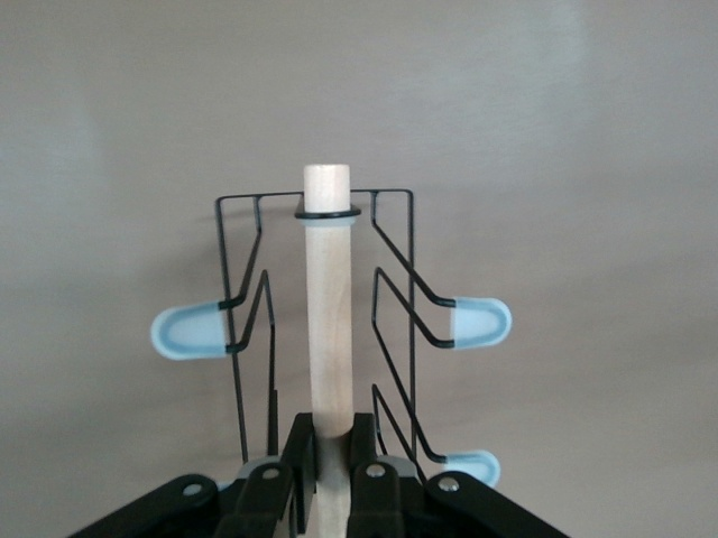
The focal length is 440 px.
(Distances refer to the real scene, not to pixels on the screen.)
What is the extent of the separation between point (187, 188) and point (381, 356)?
0.234 meters

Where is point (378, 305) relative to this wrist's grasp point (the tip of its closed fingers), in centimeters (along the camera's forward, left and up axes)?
(24.6, -2.6, 3.3)

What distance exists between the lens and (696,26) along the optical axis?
0.383 meters

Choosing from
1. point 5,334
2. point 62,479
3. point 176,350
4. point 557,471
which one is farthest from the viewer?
point 557,471

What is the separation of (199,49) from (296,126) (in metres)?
0.098

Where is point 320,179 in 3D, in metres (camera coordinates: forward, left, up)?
(0.121, 0.012, 0.026)

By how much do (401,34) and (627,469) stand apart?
50.0cm

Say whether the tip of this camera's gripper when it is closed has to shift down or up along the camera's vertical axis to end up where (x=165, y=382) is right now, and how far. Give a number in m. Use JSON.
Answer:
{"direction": "down", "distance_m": 0.041}

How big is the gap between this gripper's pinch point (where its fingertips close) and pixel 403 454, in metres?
0.310

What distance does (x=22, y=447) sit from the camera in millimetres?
408

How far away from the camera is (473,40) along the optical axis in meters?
0.371

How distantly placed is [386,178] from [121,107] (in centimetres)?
23.0

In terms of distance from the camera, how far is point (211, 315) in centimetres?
15.6

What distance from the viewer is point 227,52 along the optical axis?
0.357 meters

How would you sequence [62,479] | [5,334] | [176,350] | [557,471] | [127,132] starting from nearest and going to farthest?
[176,350] → [127,132] → [5,334] → [62,479] → [557,471]

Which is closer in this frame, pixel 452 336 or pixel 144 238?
pixel 452 336

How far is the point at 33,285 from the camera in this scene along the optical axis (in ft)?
1.246

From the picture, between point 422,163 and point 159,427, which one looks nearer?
point 422,163

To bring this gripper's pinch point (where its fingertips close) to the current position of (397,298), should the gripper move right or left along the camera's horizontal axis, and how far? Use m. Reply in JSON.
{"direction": "right", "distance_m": 0.043}

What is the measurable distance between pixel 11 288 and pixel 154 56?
0.778ft

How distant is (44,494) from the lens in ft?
1.375

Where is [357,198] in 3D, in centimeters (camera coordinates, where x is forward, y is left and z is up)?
(39.0, 0.5, 6.7)

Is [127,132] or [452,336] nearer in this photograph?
[452,336]

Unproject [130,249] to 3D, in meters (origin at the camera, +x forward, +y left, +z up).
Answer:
(0.381, 0.204, 0.022)

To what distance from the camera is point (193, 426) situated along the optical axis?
1.372 ft

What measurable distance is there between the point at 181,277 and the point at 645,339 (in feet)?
1.508

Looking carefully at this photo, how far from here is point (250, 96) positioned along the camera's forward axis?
1.197 ft
